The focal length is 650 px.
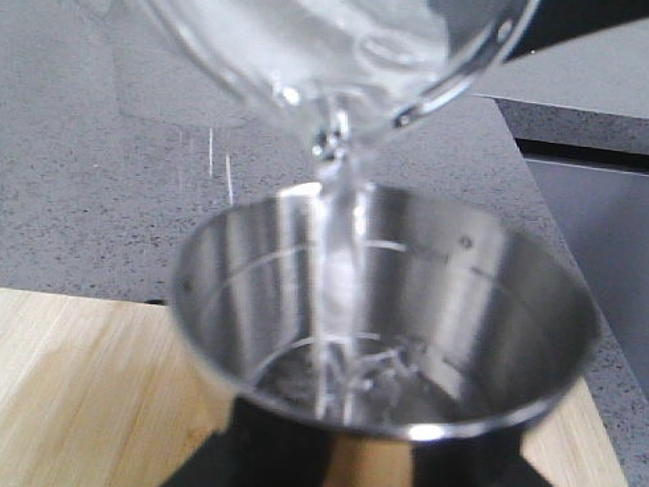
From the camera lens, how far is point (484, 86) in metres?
0.689

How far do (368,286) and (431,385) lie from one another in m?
0.017

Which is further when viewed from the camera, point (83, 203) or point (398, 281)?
point (83, 203)

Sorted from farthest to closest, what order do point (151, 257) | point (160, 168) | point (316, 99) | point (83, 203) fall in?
point (160, 168)
point (83, 203)
point (151, 257)
point (316, 99)

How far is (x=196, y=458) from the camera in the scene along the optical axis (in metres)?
0.086

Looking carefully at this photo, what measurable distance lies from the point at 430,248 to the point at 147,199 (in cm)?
33.1

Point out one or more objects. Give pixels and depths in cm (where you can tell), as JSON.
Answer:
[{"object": "glass beaker", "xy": [331, 17]}, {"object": "jigger", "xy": [382, 309], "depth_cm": 9.6}]

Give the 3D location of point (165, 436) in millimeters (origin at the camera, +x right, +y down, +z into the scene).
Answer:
(-55, 66, 230)

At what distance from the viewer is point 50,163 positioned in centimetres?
42.3

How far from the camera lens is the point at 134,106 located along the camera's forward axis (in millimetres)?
518

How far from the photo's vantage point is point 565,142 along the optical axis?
694 mm

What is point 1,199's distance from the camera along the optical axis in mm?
380

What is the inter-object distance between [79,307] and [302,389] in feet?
0.700

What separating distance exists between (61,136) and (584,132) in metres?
0.515

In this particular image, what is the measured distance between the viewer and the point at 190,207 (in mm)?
399

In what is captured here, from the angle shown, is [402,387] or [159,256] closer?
[402,387]

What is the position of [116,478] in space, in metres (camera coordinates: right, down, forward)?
(-0.066, 0.075, 0.214)

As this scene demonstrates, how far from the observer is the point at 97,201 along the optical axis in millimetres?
390
